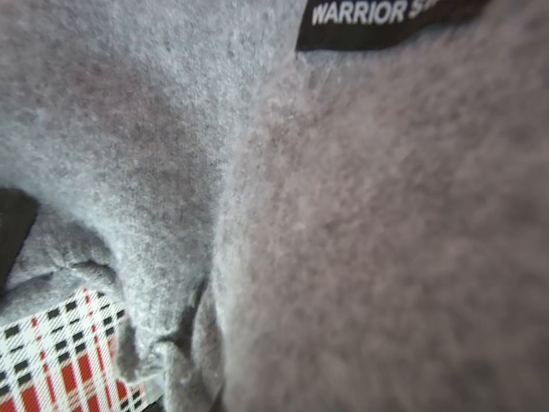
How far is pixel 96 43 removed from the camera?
0.320 feet

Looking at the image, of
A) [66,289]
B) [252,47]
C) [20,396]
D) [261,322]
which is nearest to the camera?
[261,322]

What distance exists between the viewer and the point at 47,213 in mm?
110

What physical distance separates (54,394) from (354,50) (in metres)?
0.89

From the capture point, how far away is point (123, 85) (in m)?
0.10

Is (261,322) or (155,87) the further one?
(155,87)

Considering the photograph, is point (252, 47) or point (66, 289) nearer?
point (252, 47)

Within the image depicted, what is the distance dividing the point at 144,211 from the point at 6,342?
70.7 centimetres

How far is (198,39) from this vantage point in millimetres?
99

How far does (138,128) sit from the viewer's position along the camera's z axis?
9.9 centimetres

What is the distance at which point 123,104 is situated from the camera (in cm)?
9.9

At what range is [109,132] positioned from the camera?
98mm

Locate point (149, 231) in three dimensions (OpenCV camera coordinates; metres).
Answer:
(-0.058, 0.011, 0.105)

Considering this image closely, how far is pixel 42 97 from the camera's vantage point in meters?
0.09

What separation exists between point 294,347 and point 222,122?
3.41 inches

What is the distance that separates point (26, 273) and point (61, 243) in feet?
0.06

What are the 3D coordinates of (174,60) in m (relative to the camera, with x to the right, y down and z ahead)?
(-0.045, -0.060, 0.101)

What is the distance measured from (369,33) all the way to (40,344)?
828 mm

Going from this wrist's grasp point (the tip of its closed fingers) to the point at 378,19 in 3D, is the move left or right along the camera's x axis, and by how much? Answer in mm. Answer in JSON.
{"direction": "right", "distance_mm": 34}

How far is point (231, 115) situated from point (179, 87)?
2.7 cm

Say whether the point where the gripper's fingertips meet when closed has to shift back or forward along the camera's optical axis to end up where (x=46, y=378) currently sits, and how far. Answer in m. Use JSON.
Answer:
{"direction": "forward", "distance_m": 0.443}

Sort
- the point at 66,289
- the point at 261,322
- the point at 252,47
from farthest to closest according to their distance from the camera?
1. the point at 66,289
2. the point at 252,47
3. the point at 261,322

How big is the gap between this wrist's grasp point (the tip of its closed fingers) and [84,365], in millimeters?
803

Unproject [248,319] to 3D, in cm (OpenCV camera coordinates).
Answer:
(-0.8, 3.1, 6.7)

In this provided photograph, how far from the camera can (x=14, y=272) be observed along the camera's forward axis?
106mm

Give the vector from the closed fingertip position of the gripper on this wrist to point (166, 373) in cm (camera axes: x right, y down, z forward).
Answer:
(-4.8, 2.4, 1.2)

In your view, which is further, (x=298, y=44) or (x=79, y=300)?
(x=79, y=300)
